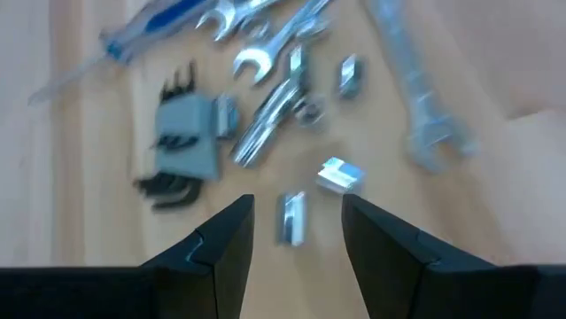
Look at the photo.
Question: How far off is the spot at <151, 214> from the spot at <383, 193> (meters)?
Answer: Roughly 0.142m.

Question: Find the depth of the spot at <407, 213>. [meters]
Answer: Its depth is about 0.152m.

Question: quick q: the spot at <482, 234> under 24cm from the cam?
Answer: yep

